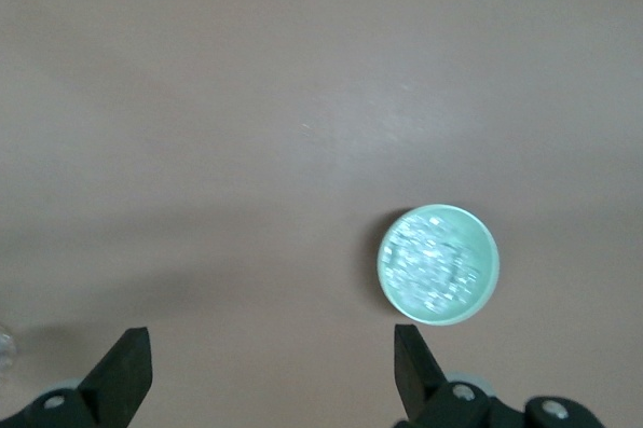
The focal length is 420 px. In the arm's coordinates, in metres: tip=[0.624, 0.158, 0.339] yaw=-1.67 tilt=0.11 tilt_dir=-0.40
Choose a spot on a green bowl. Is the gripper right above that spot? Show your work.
Green bowl: pixel (488, 245)
Going straight down, the gripper lands at: (279, 228)
Gap right in the picture: about 0.236 m
Gap up in the picture: about -0.018 m
Picture right, in the arm's axes = (cos(yaw), sin(yaw)) = (cos(-1.67), sin(-1.67)) = (-0.099, -0.995)
Picture up, in the arm's axes = (-sin(yaw), cos(yaw)) = (0.995, -0.099)
Move = gap right * picture right + gap up * picture up = 0.236 * (-0.099, -0.995) + (-0.018) * (0.995, -0.099) = (-0.041, -0.233) m
New position = tip + move = (0.624, 0.158) + (-0.041, -0.233) = (0.583, -0.075) m
Length of the move = sqrt((-0.041)^2 + (-0.233)^2) = 0.237 m
Lined up (within 0.02 m)? 0.237 >= 0.02, so no
